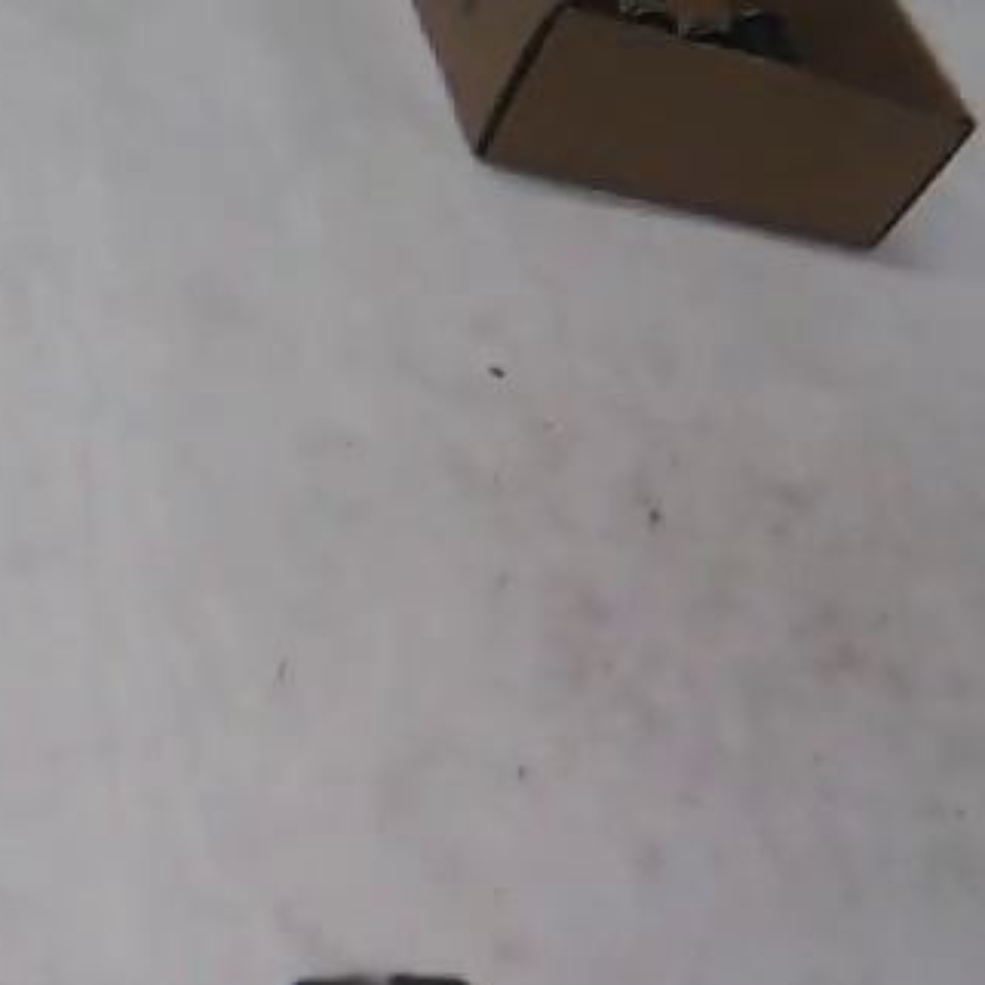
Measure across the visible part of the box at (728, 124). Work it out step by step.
True size ≈ 16.2 cm
Edges: (458, 124), (974, 124)
Size in pixels = 974 − 458 = 516 px
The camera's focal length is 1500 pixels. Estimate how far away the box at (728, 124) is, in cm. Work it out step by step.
Distance from the camera = focal length × true size / size in pixels = 1500 × 16.2 / 516 = 47.1 cm
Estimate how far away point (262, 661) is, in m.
0.298
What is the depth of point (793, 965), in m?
0.306
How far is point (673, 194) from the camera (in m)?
0.456
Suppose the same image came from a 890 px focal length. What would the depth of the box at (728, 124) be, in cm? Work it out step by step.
Distance from the camera = focal length × true size / size in pixels = 890 × 16.2 / 516 = 27.9 cm
